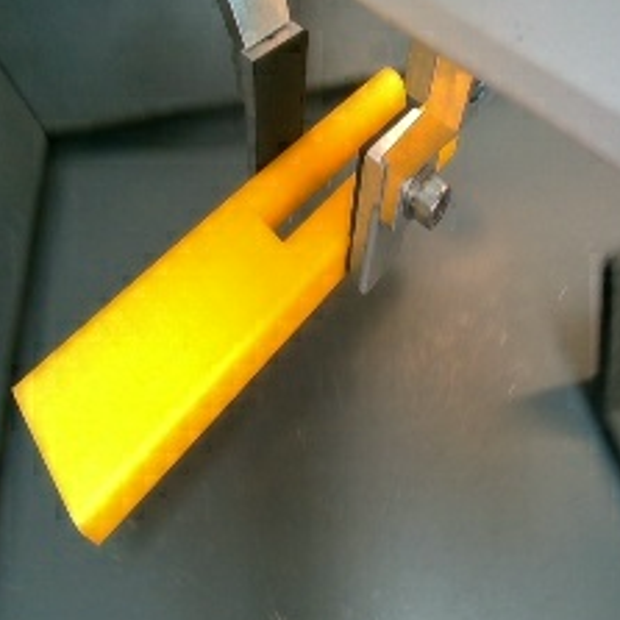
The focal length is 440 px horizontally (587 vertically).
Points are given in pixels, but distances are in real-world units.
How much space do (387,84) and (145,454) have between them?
142 millimetres

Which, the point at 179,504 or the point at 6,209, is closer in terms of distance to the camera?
the point at 179,504

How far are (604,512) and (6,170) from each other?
0.806 feet

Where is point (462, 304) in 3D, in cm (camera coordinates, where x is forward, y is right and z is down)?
(17.8, 6.2, -0.2)

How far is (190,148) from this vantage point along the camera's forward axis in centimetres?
21.4

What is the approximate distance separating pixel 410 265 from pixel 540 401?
6.2cm

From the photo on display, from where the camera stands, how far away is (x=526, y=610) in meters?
0.132

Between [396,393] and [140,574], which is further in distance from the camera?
[396,393]

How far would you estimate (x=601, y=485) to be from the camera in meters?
0.148

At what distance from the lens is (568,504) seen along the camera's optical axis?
145 millimetres

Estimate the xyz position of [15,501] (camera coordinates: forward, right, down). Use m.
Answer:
(0.140, -0.098, 0.048)

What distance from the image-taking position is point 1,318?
15.5 centimetres

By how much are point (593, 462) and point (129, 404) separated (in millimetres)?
150

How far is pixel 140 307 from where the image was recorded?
0.125m

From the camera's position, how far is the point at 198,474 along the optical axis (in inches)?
5.75

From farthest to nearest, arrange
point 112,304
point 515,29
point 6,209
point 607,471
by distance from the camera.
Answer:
point 6,209, point 607,471, point 112,304, point 515,29

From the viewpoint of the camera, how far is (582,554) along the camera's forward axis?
13.9cm

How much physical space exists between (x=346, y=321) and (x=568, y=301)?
0.091 metres

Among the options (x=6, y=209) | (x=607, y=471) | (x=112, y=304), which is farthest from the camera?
(x=6, y=209)

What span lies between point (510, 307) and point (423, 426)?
2.21 inches

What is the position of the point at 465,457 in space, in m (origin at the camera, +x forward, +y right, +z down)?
(0.151, 0.053, 0.038)

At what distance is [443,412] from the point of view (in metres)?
0.158
